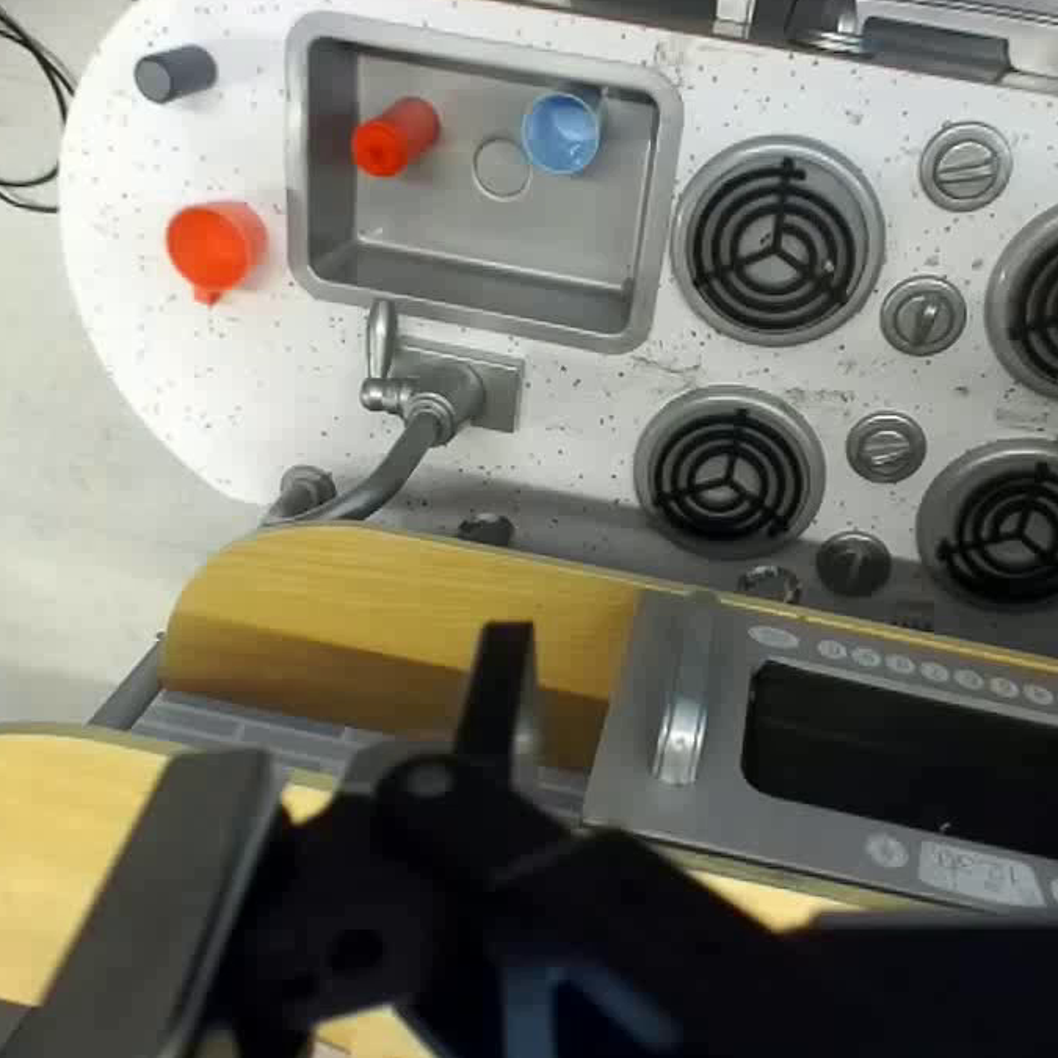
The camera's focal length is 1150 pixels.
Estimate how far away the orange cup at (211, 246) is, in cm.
72.3
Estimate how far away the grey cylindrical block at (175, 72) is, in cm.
67.0
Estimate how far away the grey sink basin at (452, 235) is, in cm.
73.4
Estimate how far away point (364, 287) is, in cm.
76.1
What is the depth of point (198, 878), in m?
0.096
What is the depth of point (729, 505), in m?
0.769
